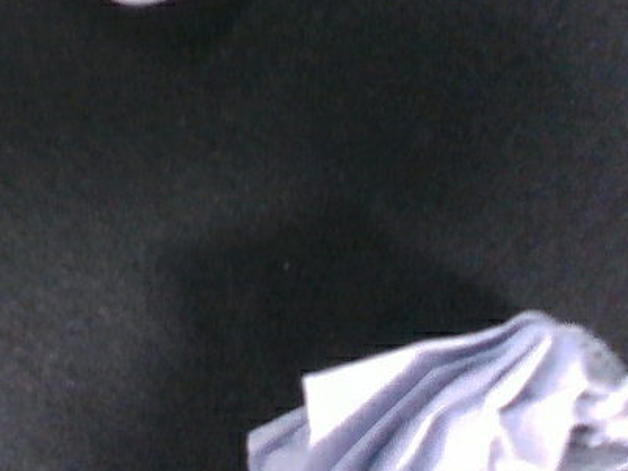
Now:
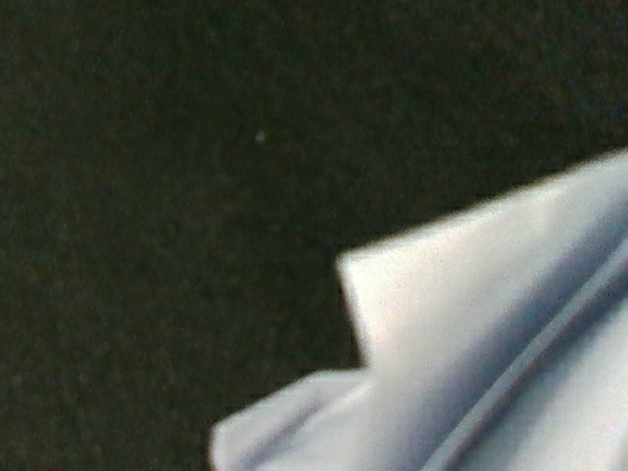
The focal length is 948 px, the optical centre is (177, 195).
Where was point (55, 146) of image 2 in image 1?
[170, 264]
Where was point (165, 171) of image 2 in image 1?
[231, 282]
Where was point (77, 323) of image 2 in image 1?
[177, 364]
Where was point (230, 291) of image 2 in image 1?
[264, 352]
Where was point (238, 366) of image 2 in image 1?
[266, 394]
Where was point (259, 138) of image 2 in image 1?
[284, 267]
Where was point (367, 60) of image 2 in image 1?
[347, 227]
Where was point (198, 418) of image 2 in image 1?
[241, 421]
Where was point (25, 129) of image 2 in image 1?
[154, 254]
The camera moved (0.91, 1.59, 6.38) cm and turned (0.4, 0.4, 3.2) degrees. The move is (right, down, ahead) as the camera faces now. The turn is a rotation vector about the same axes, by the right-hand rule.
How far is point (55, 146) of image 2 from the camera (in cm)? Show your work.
Same point in image 1: (170, 264)
Lens distortion: small
With the camera's turn undone = (170, 264) rotated by (-0.4, -0.4, -3.2) degrees = (167, 271)
Shift in y = 271 - 146 = 125 px
Pixels from centre = 271 - 195 = 76 px
Depth = (focal length × move down - pixels from centre × move ahead) / shift = (948 × 1.59 - 76 × 6.38) / 125 = (1507.32 - 484.88) / 125 = 1022.44 / 125 = 8.2 cm
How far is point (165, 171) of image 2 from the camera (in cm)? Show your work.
Same point in image 1: (231, 282)
Lens distortion: small
With the camera's turn undone = (231, 282) rotated by (-0.4, -0.4, -3.2) degrees = (229, 286)
Shift in y = 286 - 171 = 115 px
Pixels from centre = 286 - 195 = 91 px
Depth = (focal length × move down - pixels from centre × move ahead) / shift = (948 × 1.59 - 91 × 6.38) / 115 = (1507.32 - 580.58) / 115 = 926.74 / 115 = 8.1 cm
